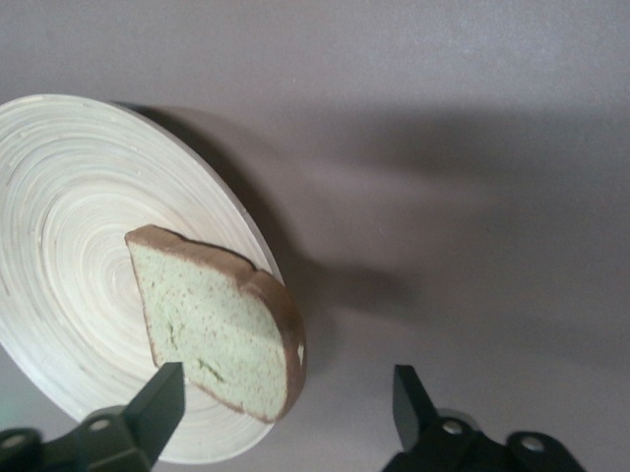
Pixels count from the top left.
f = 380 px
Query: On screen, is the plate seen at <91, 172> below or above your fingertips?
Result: The plate seen at <91, 172> appears above the fingertips in the image.
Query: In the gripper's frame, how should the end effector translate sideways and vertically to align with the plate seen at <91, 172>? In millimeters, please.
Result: Shift 143 millimeters to the left and 93 millimeters up.
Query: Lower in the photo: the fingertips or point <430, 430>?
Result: In the photo, point <430, 430> appears lower than the fingertips.
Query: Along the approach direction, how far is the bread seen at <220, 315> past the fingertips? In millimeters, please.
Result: About 72 millimeters along the axis.
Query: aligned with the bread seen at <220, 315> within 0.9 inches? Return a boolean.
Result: false
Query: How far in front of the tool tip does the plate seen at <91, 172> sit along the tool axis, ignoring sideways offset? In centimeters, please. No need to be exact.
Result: About 11 centimeters along the axis.
